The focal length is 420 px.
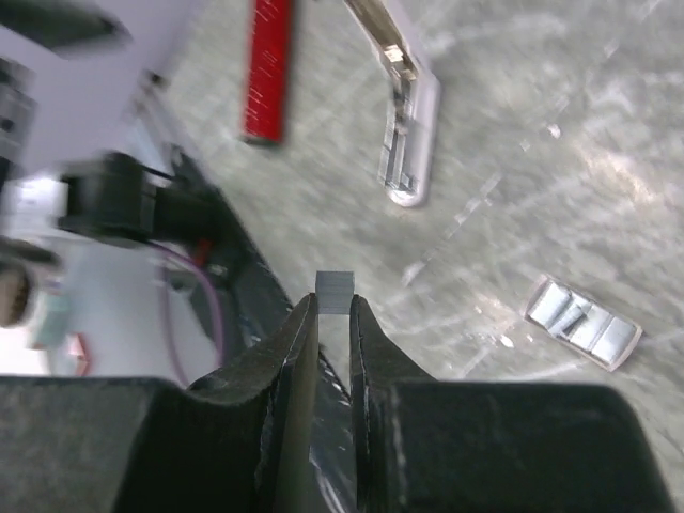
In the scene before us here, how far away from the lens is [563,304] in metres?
0.25

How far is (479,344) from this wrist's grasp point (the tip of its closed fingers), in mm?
178

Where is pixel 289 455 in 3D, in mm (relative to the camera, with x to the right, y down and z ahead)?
(-11, 36, 75)

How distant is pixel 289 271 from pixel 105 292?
427 mm

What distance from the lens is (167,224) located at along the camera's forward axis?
0.46 m

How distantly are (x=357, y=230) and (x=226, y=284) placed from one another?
7.33 inches

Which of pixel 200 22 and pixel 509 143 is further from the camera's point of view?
pixel 200 22

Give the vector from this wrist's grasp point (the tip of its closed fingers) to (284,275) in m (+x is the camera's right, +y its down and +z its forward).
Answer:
(-0.060, 0.003, 0.274)

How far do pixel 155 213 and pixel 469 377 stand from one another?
35.0 cm

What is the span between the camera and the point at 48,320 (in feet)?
2.53

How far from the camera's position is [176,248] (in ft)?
1.69

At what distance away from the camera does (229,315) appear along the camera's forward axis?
1.525ft

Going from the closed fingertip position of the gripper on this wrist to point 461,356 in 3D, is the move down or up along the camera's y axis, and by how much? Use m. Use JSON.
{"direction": "down", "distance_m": 0.055}

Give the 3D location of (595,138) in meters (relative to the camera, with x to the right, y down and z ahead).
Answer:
(0.153, -0.072, 0.260)

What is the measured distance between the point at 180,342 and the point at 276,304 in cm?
18.0

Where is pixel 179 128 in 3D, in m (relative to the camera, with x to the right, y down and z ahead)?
(-0.240, -0.176, 0.587)

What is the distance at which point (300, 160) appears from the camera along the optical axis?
42.5 cm

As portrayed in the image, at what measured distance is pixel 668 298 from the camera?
9.03 inches

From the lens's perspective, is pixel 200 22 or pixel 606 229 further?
pixel 200 22

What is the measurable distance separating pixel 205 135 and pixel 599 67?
0.45 metres

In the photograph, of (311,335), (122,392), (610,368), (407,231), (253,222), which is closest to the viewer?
(122,392)

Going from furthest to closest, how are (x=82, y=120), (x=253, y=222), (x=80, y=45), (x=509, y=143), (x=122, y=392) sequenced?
1. (x=82, y=120)
2. (x=253, y=222)
3. (x=509, y=143)
4. (x=80, y=45)
5. (x=122, y=392)

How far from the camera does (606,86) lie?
0.26 metres

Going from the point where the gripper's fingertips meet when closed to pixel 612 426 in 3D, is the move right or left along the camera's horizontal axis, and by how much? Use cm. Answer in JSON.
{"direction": "right", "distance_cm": 2.6}

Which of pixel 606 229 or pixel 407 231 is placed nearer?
pixel 606 229

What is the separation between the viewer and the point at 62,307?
778mm

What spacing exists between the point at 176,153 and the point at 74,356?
0.41 metres
